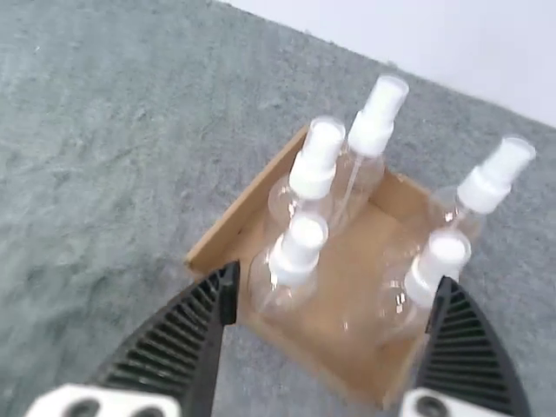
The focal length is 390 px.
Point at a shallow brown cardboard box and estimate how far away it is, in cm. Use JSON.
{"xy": [373, 377], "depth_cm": 32.3}
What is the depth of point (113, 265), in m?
0.322
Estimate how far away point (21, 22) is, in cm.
46.0
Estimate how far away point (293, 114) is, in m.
0.445
